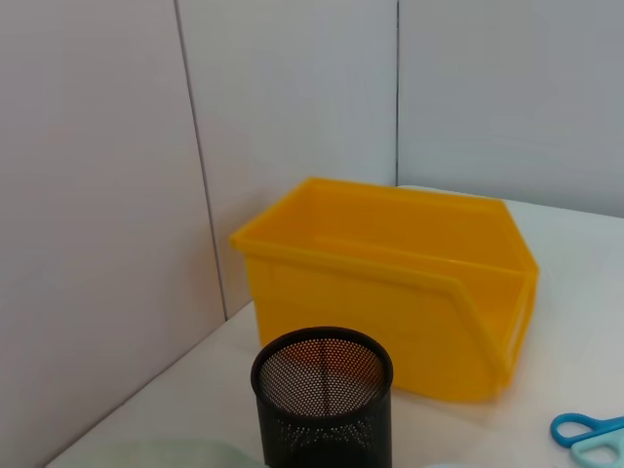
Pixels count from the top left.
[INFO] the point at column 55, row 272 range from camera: 40.1 cm.
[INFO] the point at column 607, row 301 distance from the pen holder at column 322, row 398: 31.8 cm.
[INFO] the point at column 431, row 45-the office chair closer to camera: Not visible.
